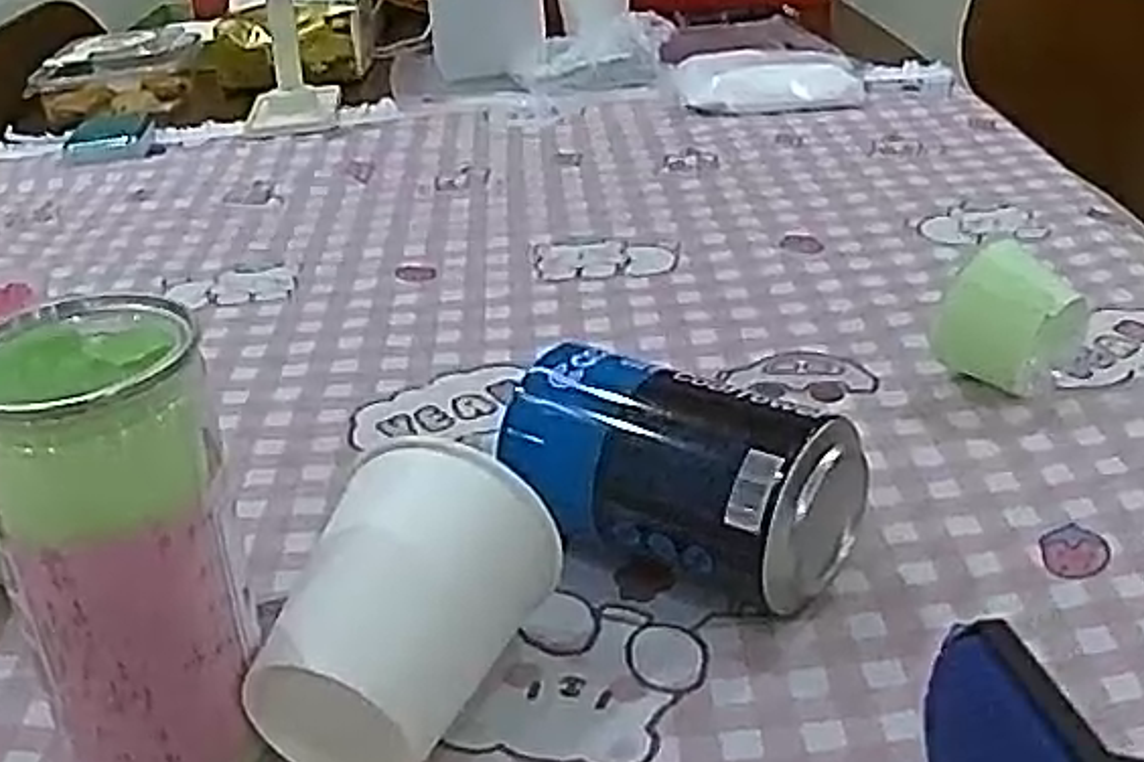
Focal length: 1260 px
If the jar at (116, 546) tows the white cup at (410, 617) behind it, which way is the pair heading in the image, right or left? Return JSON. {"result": "left"}
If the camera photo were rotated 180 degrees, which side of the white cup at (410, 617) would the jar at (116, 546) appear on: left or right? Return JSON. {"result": "right"}
